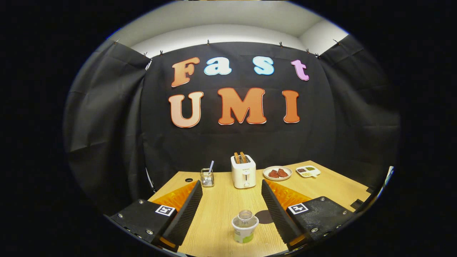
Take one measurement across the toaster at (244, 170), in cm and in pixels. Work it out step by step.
Real size ≈ 12.1 cm
Edges: (231, 172), (255, 170)
Size in the image = √((255 - 231)² + (172 - 170)²) = 24 px
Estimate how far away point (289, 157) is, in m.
0.84
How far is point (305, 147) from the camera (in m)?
0.84
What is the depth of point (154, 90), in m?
0.81
